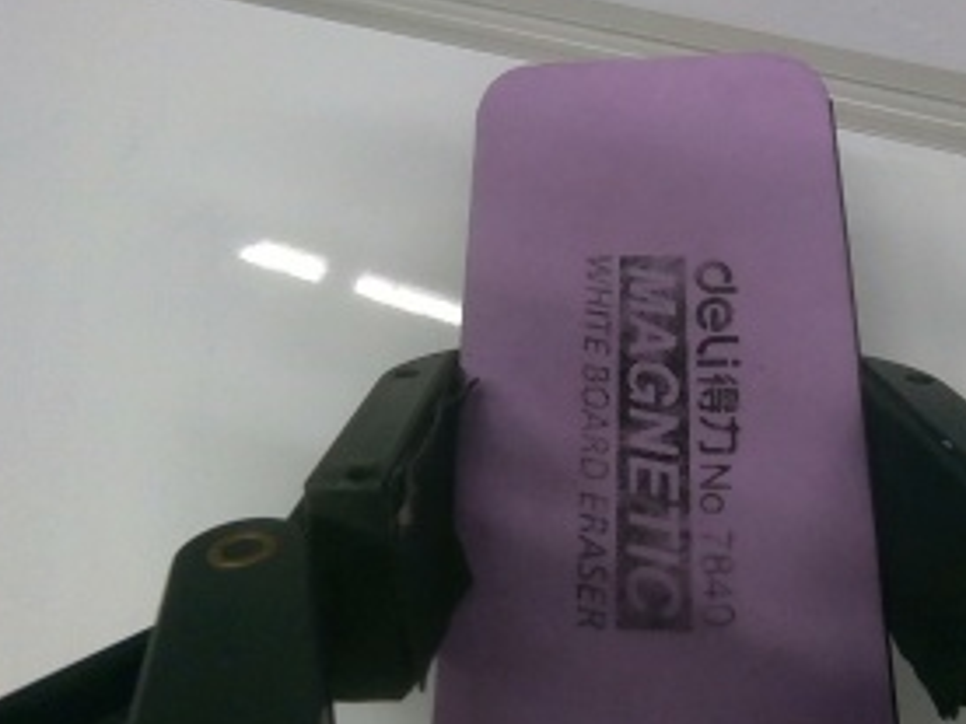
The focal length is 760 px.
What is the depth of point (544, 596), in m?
0.080
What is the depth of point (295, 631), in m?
0.055
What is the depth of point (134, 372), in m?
0.134
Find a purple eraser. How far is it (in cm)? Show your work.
Position in the image: (663, 662)
Endpoints: (463, 424), (859, 424)
Size in pixels = 859 - 463 = 396 px
Real size ≈ 4.3 cm
Depth = focal length × real size / size in pixels = 760 × 4.3 / 396 = 8.3 cm
